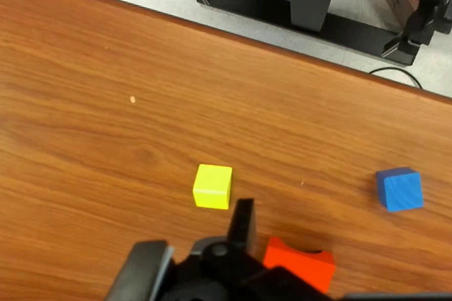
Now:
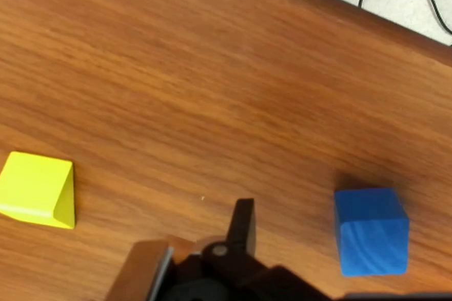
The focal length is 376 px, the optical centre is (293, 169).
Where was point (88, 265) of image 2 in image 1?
hidden
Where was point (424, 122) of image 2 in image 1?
[419, 128]
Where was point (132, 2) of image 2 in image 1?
[269, 82]
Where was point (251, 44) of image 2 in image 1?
[327, 96]
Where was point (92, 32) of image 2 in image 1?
[249, 98]
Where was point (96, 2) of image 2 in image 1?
[252, 83]
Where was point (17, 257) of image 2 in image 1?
[190, 232]
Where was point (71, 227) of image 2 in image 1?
[227, 207]
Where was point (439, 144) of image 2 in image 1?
[429, 139]
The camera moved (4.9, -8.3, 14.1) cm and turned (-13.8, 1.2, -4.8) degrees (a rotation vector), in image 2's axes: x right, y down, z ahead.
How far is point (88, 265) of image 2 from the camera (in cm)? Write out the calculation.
Same point in image 1: hidden, so can't triangulate
Depth ≈ 21.0 cm
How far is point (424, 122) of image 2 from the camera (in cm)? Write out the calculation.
Same point in image 1: (419, 128)
Lens distortion: small
Corrected for the turn = (419, 128) rotated by (13.8, -1.2, 4.8) degrees = (424, 44)
Disparity in y = 44 - 122 = -78 px
Pixels from centre = 44 - 169 = -125 px
Depth = (focal length · move down - pixels from centre · move ahead) / disparity = (376 · (-8.3) - (-125) · 14.1) / (-78) = (-3120.8 - (-1762.5)) / (-78) = -1358.3 / (-78) = 17.4 cm
